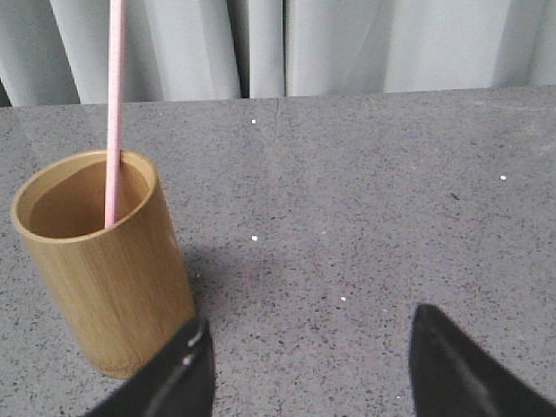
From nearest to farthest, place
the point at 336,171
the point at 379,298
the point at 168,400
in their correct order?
1. the point at 168,400
2. the point at 379,298
3. the point at 336,171

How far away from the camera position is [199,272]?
44.2 cm

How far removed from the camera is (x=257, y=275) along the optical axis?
436mm

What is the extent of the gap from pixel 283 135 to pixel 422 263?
8.68 inches

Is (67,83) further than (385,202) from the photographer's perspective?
Yes

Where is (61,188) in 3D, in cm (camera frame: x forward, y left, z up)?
(34.6, 13.1, 1.2)

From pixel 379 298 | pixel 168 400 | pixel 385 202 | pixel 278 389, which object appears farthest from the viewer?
pixel 385 202

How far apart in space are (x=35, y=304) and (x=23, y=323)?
1.8cm

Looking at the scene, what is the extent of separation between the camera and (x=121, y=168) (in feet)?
1.146

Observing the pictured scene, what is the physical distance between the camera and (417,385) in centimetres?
10.8

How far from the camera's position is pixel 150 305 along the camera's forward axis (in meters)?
0.336

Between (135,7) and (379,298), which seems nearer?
(379,298)

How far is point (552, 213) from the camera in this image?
18.11 inches

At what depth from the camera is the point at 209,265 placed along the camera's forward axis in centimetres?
44.8

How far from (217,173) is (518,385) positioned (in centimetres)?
47.0

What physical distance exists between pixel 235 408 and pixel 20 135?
419 millimetres

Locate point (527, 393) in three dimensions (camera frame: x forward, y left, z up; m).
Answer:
(0.080, -0.036, -0.027)

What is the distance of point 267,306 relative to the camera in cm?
41.1

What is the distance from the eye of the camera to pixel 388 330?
15.18 inches

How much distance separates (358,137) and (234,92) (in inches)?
6.68

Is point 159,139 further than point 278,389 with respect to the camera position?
Yes

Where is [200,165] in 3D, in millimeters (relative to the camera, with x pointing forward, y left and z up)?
(552, 76, 42)

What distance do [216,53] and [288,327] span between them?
342 millimetres
